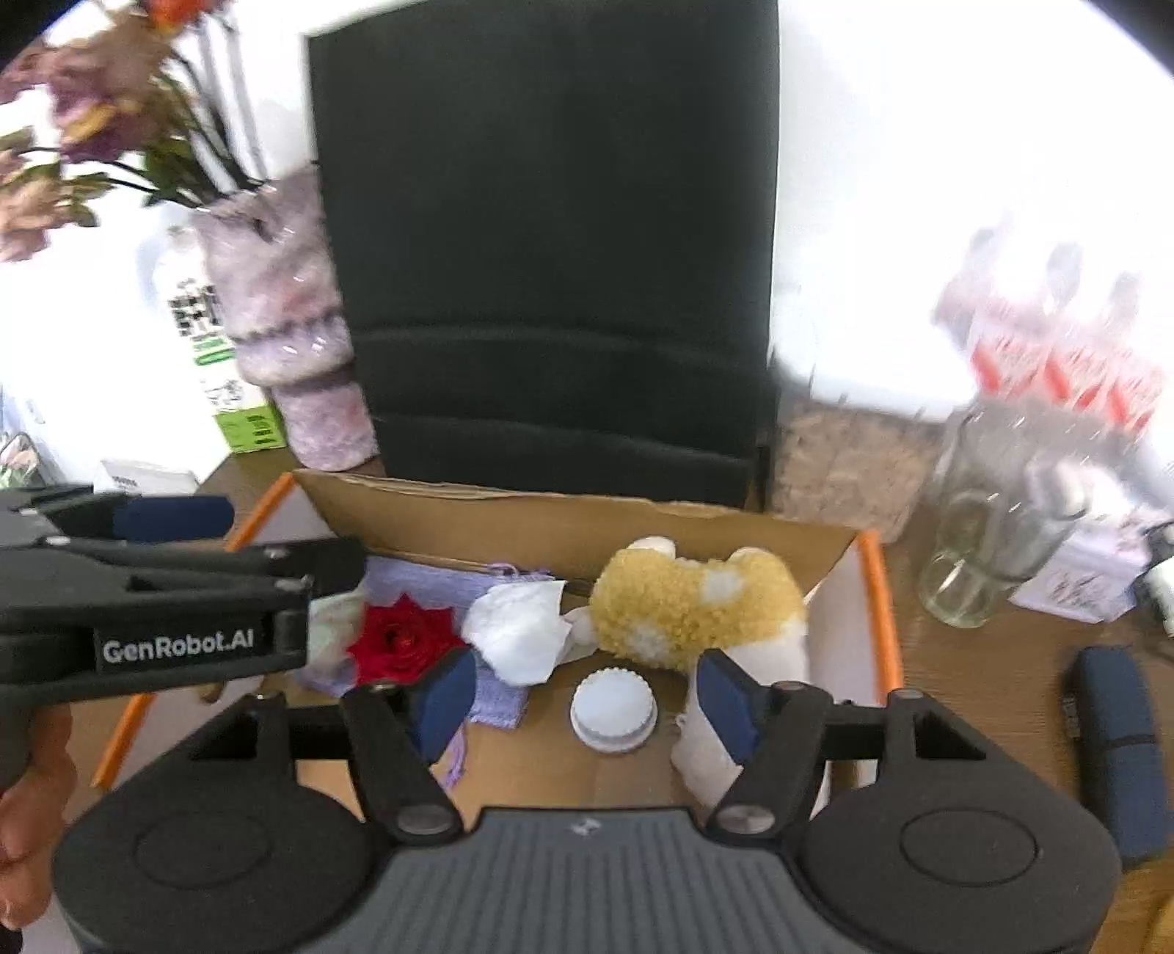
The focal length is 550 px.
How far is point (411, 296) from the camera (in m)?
0.275
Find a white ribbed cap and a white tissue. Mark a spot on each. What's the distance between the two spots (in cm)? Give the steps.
White ribbed cap: at (613, 707), depth ≈ 23.9 cm
White tissue: at (515, 624), depth ≈ 25.2 cm
Gap across the image ≈ 5.8 cm
Depth gap = 25.2 − 23.9 = 1.3 cm
Total distance = √(gap across the image² + depth gap²) = √(5.8² + 1.3²) = 5.9 cm
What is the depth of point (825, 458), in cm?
27.7
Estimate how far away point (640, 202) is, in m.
0.206
